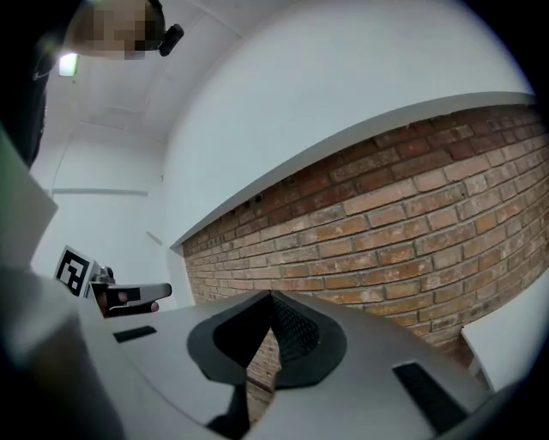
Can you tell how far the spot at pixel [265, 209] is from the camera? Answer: 56.9 cm
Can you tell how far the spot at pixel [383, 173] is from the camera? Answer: 31.1 cm
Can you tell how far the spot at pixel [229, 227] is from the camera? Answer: 72.0 cm
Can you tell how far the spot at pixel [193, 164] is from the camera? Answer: 67.0 cm
